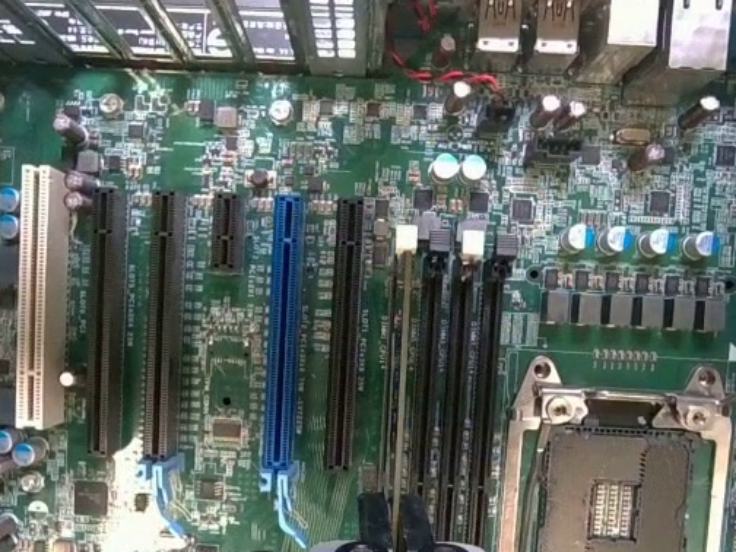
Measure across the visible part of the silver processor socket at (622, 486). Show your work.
Actual span ~ 7.7 cm
Edges: (504, 479), (727, 493)
Span in the image = sqrt((727 - 504)**2 + (493 - 479)**2) = 223 px
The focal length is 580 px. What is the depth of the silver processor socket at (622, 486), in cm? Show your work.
Depth = focal length * actual span / span in the image = 580 * 7.7 / 223 = 20.0 cm
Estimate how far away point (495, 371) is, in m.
0.192
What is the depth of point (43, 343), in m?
0.182
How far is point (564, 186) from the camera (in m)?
0.191
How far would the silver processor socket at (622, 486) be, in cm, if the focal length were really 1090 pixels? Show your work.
Depth = focal length * actual span / span in the image = 1090 * 7.7 / 223 = 37.6 cm
